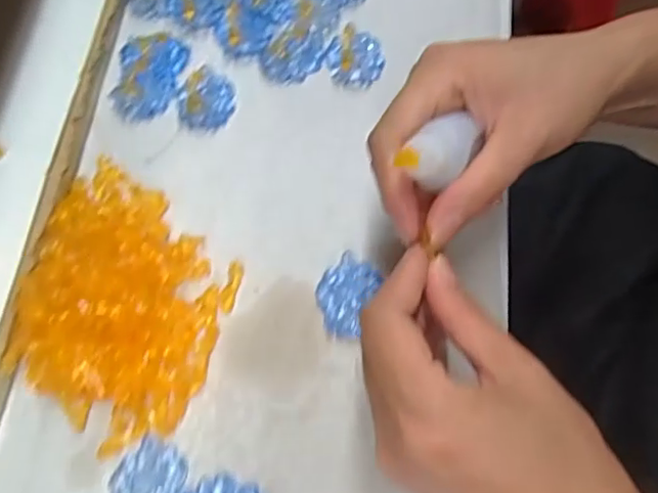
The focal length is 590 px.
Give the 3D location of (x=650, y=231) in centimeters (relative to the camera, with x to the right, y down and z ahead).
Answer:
(18.5, -0.9, 34.2)

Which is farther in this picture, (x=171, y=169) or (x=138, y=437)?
(x=171, y=169)

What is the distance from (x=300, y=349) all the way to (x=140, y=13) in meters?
0.22

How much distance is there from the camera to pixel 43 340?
9.89 inches

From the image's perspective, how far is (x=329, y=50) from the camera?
32.9 centimetres

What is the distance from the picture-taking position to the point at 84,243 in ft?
0.87

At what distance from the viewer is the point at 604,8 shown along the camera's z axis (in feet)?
2.75

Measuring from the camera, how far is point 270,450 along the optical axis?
247 mm

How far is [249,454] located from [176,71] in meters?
0.21

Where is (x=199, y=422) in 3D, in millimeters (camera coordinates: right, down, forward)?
(-56, 76, 252)

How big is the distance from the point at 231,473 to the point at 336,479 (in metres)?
0.04

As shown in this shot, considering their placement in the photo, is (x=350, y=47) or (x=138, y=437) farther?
(x=350, y=47)

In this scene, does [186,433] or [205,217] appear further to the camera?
[205,217]

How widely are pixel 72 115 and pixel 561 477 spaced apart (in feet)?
0.88

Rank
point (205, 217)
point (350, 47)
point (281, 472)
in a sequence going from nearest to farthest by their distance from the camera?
point (281, 472)
point (205, 217)
point (350, 47)

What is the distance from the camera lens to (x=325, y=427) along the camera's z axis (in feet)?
0.82

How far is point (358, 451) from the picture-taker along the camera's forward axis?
0.25 metres

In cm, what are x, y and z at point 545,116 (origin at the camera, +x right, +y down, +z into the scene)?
(8.1, -4.9, 22.1)

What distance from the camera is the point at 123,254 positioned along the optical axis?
0.27 metres

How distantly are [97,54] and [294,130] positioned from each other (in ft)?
0.37

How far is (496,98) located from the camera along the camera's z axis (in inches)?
8.81

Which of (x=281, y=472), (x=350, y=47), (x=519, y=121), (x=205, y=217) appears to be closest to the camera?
(x=519, y=121)

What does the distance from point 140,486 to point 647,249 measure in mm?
294
